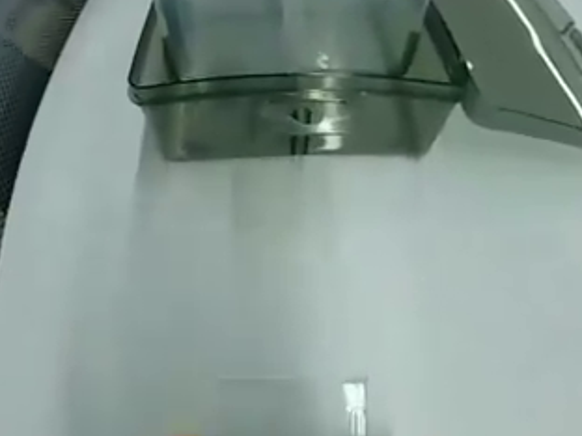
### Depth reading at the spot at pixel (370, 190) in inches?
approx. 6.2in

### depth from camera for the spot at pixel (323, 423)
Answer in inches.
approx. 4.7in

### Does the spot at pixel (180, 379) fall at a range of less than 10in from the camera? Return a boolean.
true

